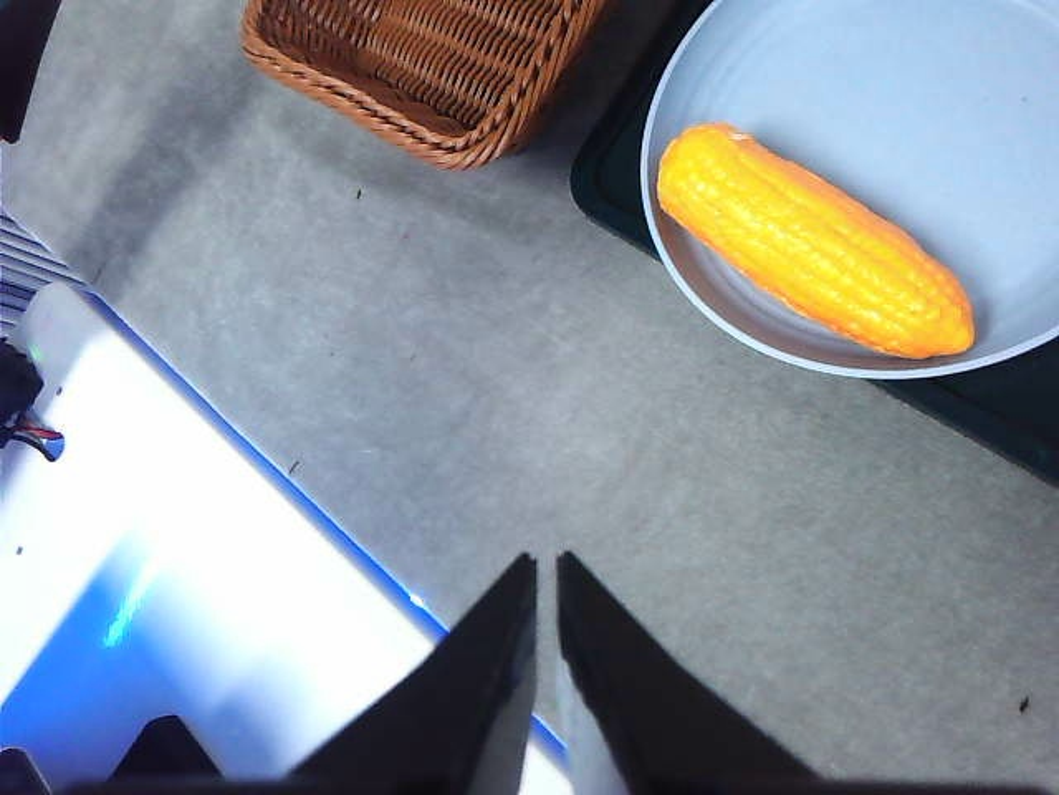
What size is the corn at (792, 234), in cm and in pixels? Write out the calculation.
Actual size: about 13.5 cm
Opposite edges: (666, 154), (969, 347)
Size in the image = sqrt((969 - 666)^2 + (347 - 154)^2) = 359 px
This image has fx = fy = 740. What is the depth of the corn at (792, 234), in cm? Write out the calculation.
Distance from the camera = focal length * actual size / size in the image = 740 * 13.5 / 359 = 27.8 cm
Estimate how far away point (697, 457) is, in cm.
32.5
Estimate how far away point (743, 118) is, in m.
0.341
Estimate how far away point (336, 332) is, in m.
0.417
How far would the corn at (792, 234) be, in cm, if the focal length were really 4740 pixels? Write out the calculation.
Distance from the camera = focal length * actual size / size in the image = 4740 * 13.5 / 359 = 178.2 cm
